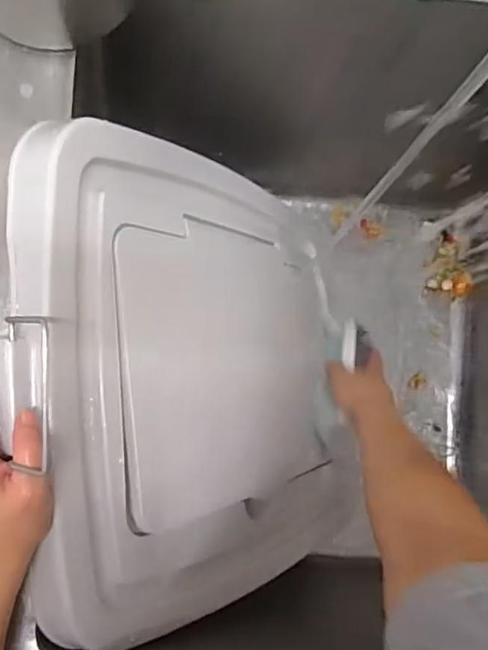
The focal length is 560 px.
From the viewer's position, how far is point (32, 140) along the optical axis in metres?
0.368

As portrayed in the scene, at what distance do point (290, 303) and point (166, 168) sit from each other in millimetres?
215

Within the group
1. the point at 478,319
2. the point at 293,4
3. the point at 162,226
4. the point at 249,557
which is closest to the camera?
the point at 162,226

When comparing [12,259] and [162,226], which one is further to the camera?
[162,226]

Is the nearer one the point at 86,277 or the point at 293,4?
the point at 86,277

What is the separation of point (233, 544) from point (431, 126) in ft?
1.165

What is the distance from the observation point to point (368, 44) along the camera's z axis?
57.5 centimetres

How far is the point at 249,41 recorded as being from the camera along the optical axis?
578mm

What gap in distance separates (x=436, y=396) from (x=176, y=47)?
549mm

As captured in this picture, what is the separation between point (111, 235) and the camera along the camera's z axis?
1.297 ft

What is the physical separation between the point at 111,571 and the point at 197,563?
0.099m

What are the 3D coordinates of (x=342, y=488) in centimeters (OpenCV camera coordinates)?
(10.7, 18.9, 64.6)

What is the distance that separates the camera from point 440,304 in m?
0.854

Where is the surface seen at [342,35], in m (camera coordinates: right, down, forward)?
(0.082, -0.261, 0.572)

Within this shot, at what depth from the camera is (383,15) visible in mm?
557

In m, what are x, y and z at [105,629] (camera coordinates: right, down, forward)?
(-0.095, 0.209, 0.353)

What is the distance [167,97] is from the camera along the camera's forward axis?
0.602 m

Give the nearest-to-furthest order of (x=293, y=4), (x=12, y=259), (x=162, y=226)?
(x=12, y=259) → (x=162, y=226) → (x=293, y=4)

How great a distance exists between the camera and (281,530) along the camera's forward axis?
54.7cm

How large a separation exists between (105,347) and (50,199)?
103 millimetres

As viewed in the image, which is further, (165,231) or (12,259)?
(165,231)

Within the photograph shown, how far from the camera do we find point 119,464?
0.381 m

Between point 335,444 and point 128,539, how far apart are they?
0.336 metres
